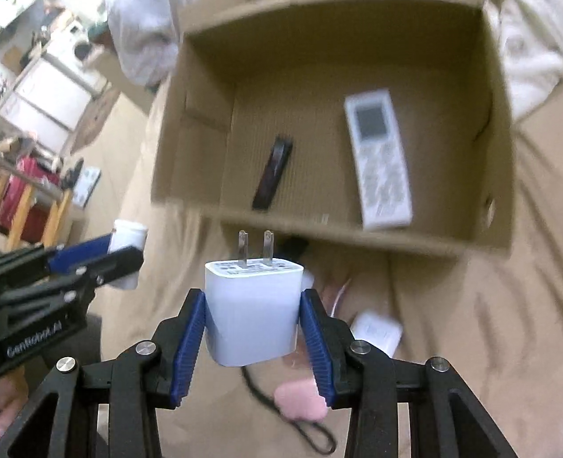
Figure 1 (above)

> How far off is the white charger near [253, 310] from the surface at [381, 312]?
approximately 14.7 cm
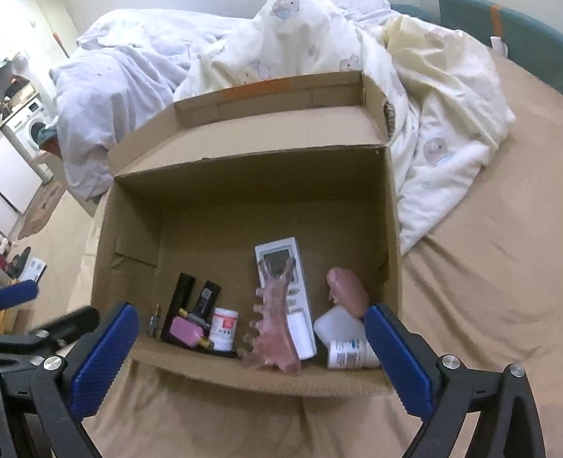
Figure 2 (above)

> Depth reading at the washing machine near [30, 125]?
approximately 172.7 cm
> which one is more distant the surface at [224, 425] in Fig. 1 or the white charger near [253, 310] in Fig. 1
the surface at [224, 425] in Fig. 1
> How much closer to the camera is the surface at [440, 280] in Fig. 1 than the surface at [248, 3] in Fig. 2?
93.7 cm
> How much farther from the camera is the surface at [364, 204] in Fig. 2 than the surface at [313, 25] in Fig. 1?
9.7 cm
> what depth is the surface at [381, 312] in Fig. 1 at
approximately 21.1 cm
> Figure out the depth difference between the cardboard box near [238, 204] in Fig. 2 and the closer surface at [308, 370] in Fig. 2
approximately 11.0 cm
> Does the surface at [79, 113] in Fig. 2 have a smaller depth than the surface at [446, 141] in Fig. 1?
no
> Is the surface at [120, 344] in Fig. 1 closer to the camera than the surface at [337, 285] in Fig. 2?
no
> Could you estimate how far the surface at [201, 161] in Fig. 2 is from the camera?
approximately 23.3 cm
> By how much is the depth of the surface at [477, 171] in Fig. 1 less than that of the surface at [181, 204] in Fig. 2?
13.9 cm
